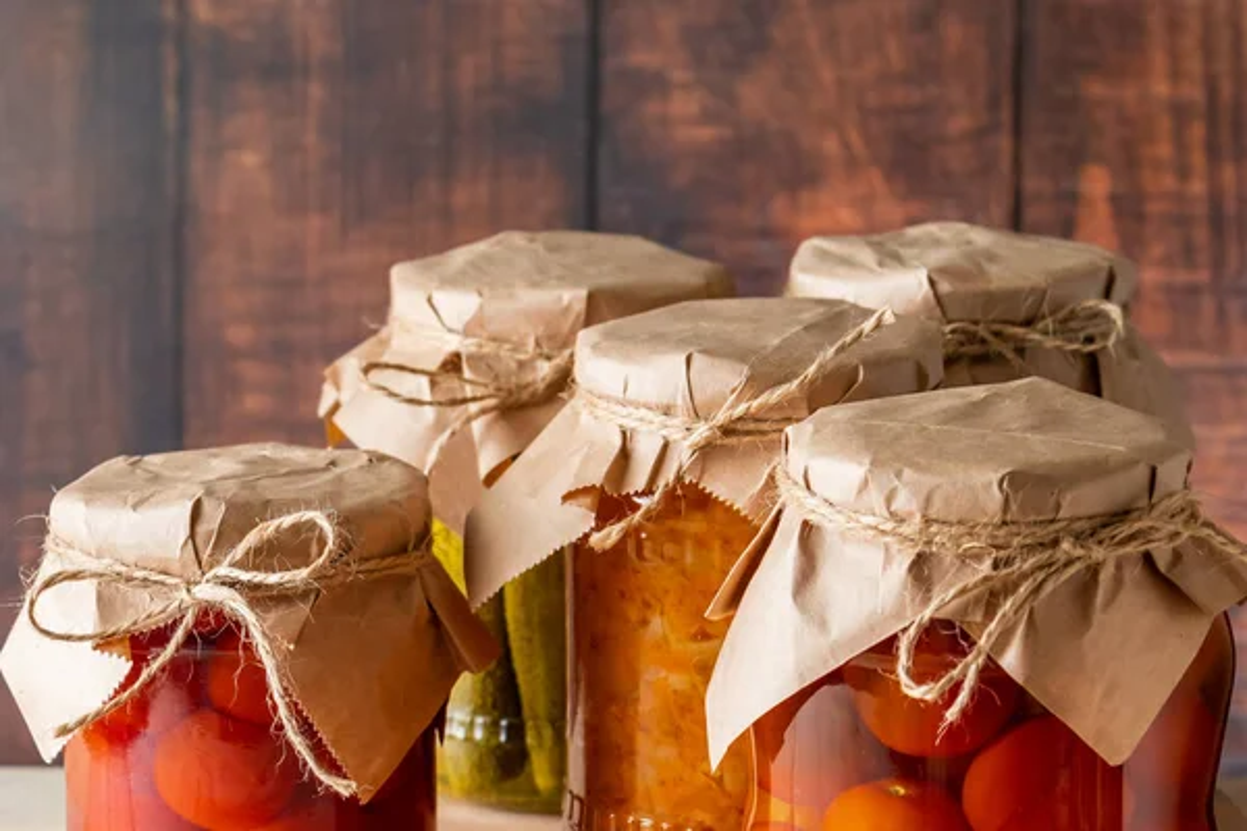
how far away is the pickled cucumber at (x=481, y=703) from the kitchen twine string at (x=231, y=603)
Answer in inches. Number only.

6

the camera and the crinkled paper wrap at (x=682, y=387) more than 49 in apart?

no

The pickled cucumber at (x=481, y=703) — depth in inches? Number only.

30

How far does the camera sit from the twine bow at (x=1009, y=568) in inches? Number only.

22

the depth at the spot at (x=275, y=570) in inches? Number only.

25

